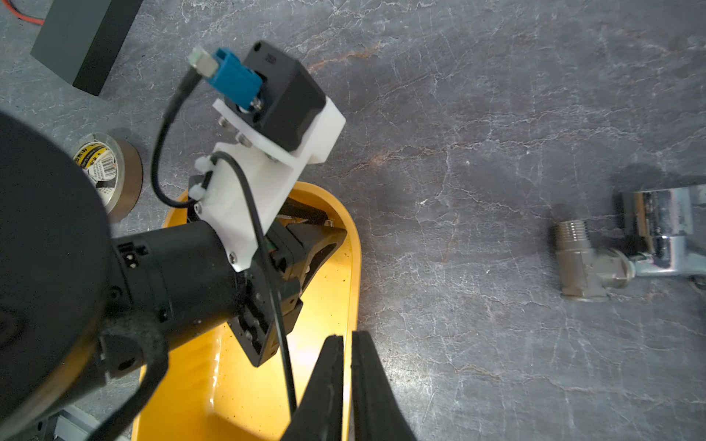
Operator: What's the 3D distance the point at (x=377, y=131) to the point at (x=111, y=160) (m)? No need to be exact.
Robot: 0.32 m.
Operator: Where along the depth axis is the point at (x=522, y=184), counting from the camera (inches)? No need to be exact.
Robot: 8 in.
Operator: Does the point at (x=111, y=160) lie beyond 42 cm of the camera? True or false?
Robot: False.
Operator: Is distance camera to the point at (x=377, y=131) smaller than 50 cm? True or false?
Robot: True.
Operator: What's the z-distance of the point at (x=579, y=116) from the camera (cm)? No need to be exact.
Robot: 20 cm.
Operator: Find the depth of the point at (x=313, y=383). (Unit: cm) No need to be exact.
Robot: 7 cm.
